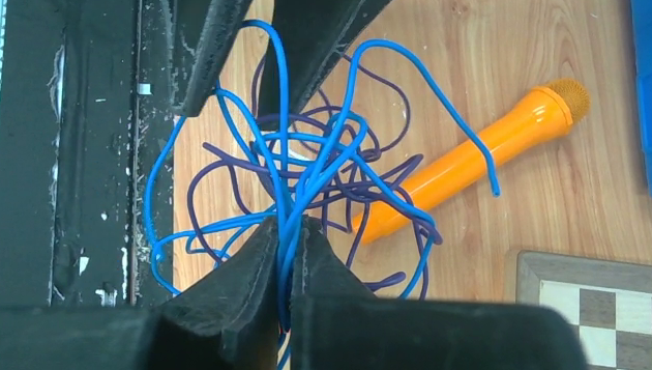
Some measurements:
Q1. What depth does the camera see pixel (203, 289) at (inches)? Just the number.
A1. 3.4

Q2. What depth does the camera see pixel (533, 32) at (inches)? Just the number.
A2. 17.3

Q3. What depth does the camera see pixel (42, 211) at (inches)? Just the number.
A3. 14.5

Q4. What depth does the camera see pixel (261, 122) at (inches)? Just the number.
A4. 5.8

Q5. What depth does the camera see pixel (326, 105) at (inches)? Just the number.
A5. 15.7

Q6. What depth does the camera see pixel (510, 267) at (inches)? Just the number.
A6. 15.8

